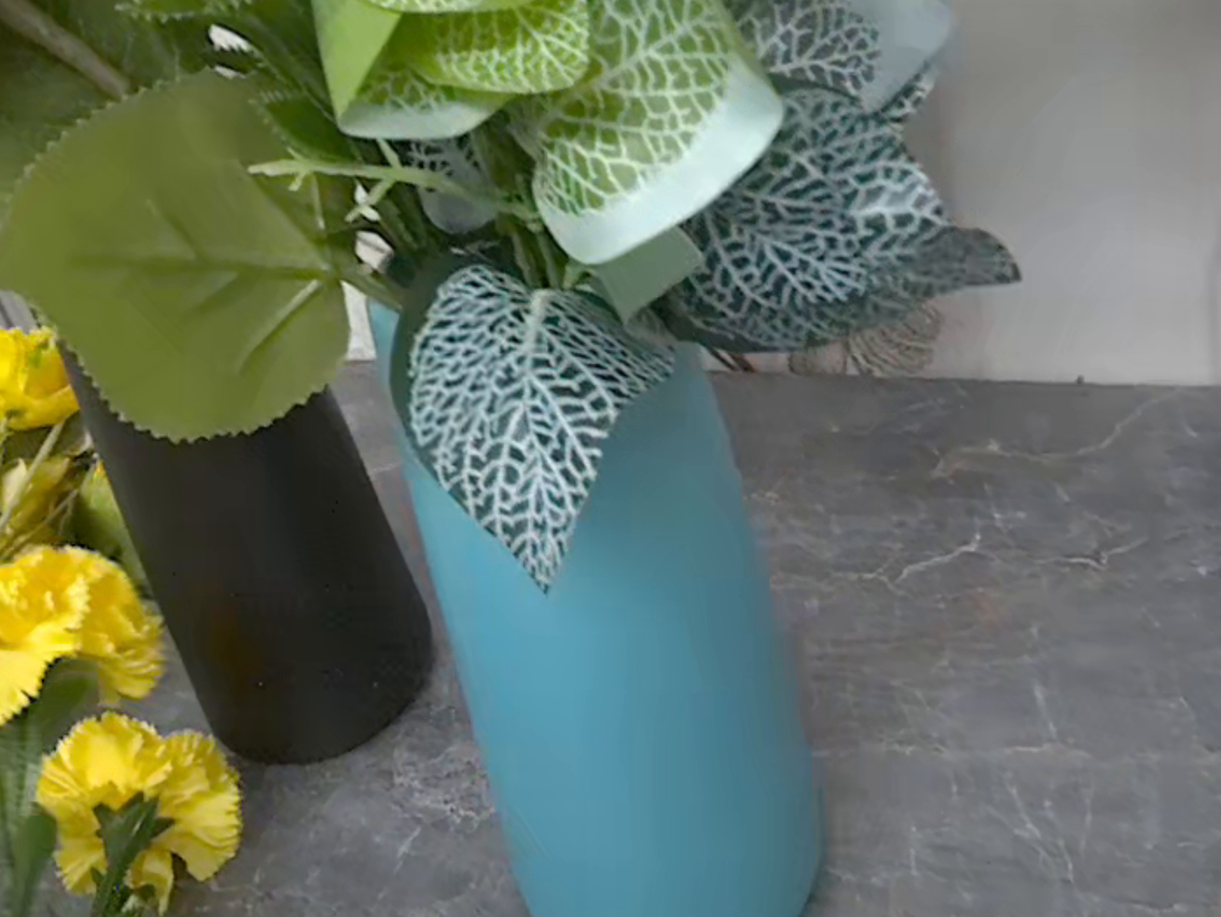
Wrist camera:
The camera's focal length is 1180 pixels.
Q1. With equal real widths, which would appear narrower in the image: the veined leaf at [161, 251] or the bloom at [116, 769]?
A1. The bloom

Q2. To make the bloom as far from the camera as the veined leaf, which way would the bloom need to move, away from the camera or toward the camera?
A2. Toward the camera

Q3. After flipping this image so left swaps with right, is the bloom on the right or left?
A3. Right

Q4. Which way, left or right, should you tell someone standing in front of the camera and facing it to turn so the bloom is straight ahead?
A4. Right

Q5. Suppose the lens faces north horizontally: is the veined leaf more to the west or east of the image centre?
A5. West

